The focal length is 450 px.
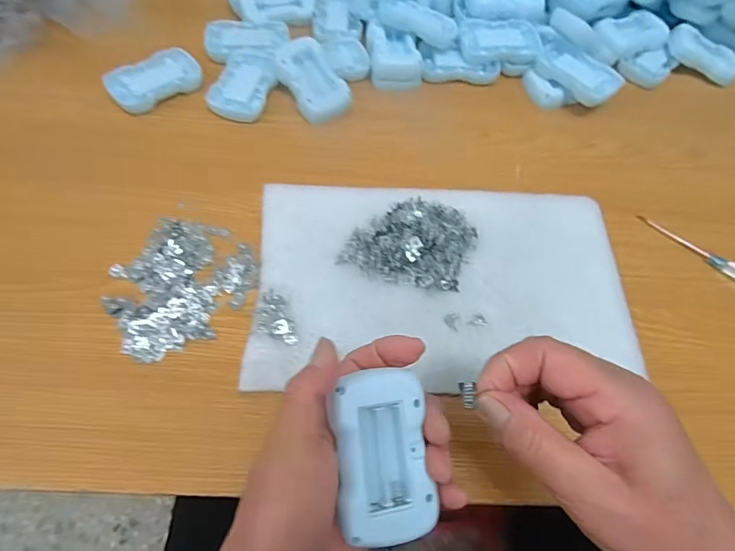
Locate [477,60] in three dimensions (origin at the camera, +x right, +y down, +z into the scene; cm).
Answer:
(12.2, -23.8, 49.9)

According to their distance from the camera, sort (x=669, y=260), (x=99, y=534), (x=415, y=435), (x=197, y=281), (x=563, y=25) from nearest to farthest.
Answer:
(x=415, y=435) → (x=197, y=281) → (x=669, y=260) → (x=563, y=25) → (x=99, y=534)

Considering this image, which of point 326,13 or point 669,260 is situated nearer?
point 669,260

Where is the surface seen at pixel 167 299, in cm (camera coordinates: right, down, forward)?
(-15.6, 1.9, 34.8)

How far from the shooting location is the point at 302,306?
34.6 cm

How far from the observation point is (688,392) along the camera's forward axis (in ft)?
1.159

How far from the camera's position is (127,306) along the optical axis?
345 mm

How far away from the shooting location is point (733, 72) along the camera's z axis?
0.535 metres

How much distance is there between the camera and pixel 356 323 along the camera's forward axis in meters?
0.341

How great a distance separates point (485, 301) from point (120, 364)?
283mm

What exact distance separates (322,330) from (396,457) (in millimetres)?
123

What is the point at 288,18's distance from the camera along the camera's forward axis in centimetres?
52.5

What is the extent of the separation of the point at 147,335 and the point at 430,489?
9.16 inches

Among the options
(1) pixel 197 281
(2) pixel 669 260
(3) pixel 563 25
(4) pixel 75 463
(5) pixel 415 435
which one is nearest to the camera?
(5) pixel 415 435

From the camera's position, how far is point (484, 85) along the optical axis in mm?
507

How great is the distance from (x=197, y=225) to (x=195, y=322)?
0.303ft

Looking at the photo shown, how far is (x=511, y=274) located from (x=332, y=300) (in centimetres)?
15.1

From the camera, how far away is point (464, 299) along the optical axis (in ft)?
1.176

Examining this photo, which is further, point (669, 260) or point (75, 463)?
point (669, 260)

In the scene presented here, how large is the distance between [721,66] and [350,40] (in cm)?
44.1

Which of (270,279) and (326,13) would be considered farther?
(326,13)

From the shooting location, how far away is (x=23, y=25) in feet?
1.566

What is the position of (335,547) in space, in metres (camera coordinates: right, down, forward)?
(-0.016, 0.135, 0.219)
